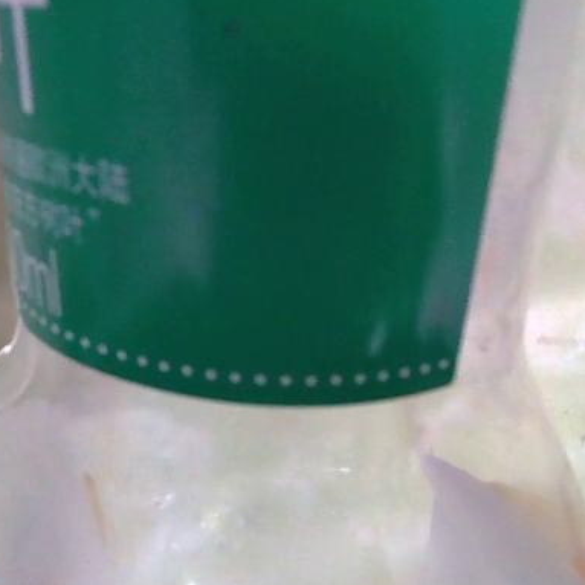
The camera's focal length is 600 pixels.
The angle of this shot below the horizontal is 58 degrees.
